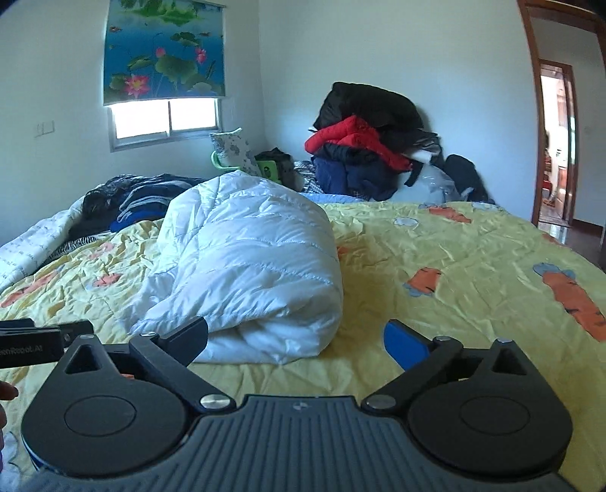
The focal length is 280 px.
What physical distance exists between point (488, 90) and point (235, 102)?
2.329 metres

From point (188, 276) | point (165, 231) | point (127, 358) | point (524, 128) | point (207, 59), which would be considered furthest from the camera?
point (207, 59)

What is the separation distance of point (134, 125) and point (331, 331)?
2.408m

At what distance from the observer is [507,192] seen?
5.354 ft

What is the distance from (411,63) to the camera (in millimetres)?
1710

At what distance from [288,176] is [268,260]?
249.4 centimetres

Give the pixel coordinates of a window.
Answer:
(167, 121)

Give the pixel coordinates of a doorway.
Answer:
(557, 144)

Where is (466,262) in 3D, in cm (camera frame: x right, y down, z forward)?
(29.4, 1.7, 43.5)

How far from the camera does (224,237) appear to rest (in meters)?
0.337

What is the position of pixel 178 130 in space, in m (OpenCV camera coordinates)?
(-1.081, -1.107, 2.195)

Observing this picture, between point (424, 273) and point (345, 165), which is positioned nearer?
point (424, 273)

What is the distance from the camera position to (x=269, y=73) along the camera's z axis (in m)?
2.605

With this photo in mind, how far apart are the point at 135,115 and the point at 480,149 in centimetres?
271.7

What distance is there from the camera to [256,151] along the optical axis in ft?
9.465

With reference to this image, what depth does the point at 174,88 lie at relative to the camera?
199.3cm

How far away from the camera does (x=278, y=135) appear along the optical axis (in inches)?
110.86

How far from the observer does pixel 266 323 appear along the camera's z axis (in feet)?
0.846

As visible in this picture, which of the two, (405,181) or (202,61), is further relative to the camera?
(202,61)
